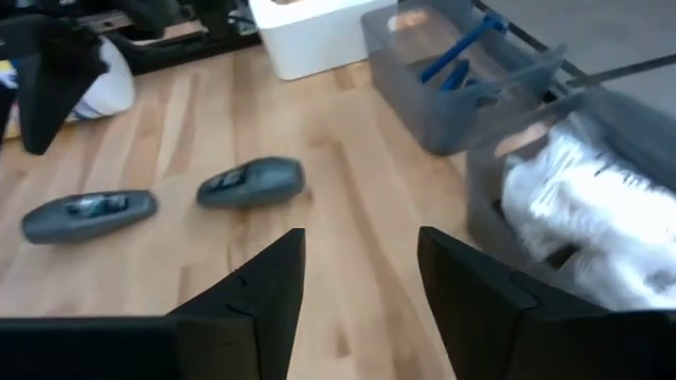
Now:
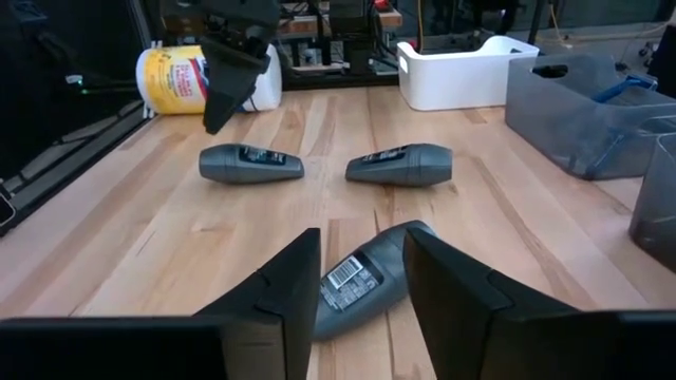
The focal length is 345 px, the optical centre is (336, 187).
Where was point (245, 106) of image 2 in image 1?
[86, 115]
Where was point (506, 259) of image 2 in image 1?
[349, 284]
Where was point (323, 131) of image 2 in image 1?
[182, 134]
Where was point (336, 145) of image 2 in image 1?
[194, 154]
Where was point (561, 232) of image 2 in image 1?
[405, 236]
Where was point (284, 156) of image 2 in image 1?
[128, 196]
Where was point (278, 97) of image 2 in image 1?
[129, 94]
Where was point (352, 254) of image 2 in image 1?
hidden
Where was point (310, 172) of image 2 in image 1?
[164, 202]
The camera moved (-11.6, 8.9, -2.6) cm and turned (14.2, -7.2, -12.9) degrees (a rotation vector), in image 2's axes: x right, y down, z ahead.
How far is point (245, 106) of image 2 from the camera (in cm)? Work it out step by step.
Match in image 1: (86, 115)
Lens distortion: small
Corrected for the turn = (86, 115) rotated by (-14.2, 7.2, 12.9) degrees = (164, 160)
Shift in x = 164 − 245 = -81 px
Pixels from centre = 164 − 336 = -172 px
Depth = (focal length × move right − pixels from centre × move ahead) / shift = (345 × (-11.6) − (-172) × (-2.6)) / (-81) = (-4002 − 447.2) / (-81) = -4449.2 / (-81) = 54.9 cm
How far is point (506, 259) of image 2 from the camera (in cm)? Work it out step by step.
Match in image 1: (349, 284)
Lens distortion: small
Corrected for the turn = (349, 284) rotated by (-14.2, 7.2, 12.9) degrees = (361, 392)
Shift in x = 361 − 506 = -145 px
Pixels from centre = 361 − 336 = 25 px
Depth = (focal length × move right − pixels from centre × move ahead) / shift = (345 × (-11.6) − 25 × (-2.6)) / (-145) = (-4002 − (-65)) / (-145) = -3937 / (-145) = 27.2 cm
